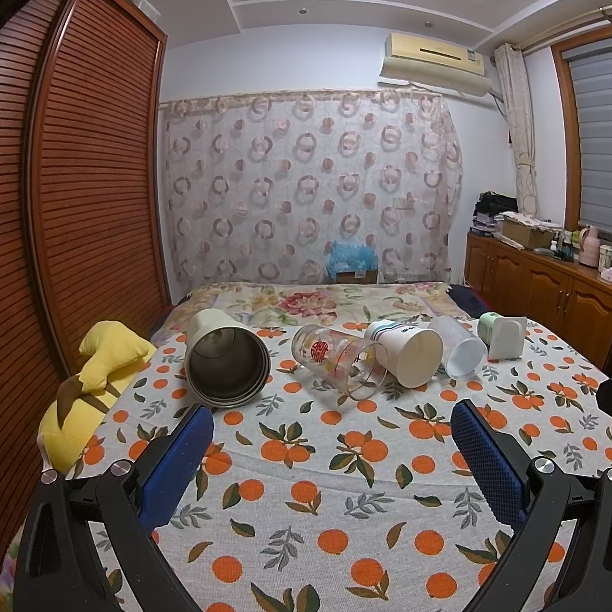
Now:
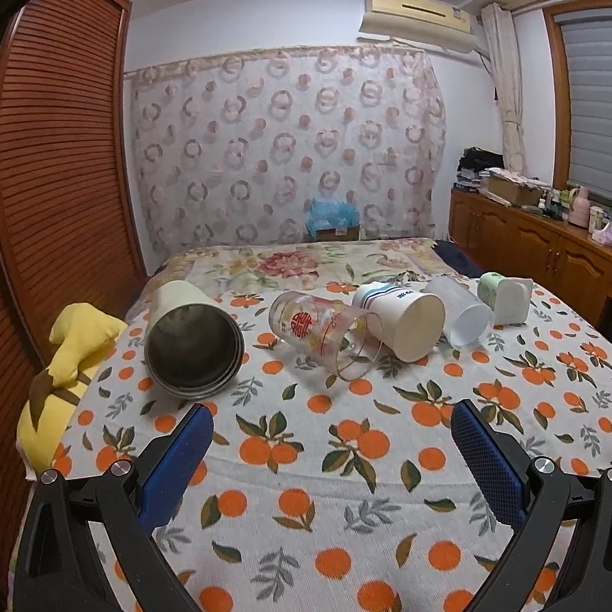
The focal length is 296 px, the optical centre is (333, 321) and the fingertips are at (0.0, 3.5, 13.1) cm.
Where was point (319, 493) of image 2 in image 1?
[326, 485]
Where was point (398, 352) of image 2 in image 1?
[400, 378]
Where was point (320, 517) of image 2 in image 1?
[325, 504]
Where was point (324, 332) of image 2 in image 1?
[338, 359]
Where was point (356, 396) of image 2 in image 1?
[362, 413]
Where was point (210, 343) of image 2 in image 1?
[240, 363]
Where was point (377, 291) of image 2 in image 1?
[386, 327]
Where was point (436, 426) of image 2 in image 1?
[429, 439]
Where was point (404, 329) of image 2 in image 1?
[406, 358]
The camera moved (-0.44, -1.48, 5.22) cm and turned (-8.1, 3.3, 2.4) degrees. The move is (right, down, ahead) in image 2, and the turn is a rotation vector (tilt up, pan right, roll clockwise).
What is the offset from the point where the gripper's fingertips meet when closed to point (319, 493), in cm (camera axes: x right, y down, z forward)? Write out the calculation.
Match in image 1: (326, 485)
Lens distortion: large, but it mostly cancels out here
Corrected for the turn = (326, 485) rotated by (8.1, -3.3, -2.4) degrees = (315, 435)
Disparity in y = 435 - 493 = -58 px
Pixels from centre = 435 - 321 = 114 px
Depth = (focal length × move down - pixels from centre × move ahead) / disparity = (296 × (-1.48) - 114 × 5.22) / (-58) = (-438.08 - 595.08) / (-58) = -1033.16 / (-58) = 17.8 cm
Right of the camera ≈ -1.0 cm
Down from the camera ≈ 11.7 cm
From the fingertips = (right, down, depth) - fingertips = (-1.0, 11.7, 17.8) - (0.0, 3.5, 13.1) = (-1.0, 8.2, 4.7) cm
Would the fingertips close on that exact spot? no
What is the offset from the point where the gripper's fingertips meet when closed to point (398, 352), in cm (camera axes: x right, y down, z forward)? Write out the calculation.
Match in image 1: (400, 378)
Lens distortion: small
Corrected for the turn = (400, 378) rotated by (8.1, -3.3, -2.4) degrees = (383, 333)
Disparity in y = 333 - 352 = -19 px
Pixels from centre = 333 - 321 = 12 px
Depth = (focal length × move down - pixels from centre × move ahead) / disparity = (296 × (-1.48) - 12 × 5.22) / (-19) = (-438.08 - 62.64) / (-19) = -500.72 / (-19) = 26.4 cm
Right of the camera = (x - centre x) × depth / focal length = (398 - 333) × 26.4 / 296 = 5.8 cm
Down from the camera = (y - centre y) × depth / focal length = (352 - 321) × 26.4 / 296 = 2.8 cm
From the fingertips = (right, down, depth) - fingertips = (5.8, 2.8, 26.4) - (0.0, 3.5, 13.1) = (5.8, -0.7, 13.3) cm
Would the fingertips close on that exact spot? no
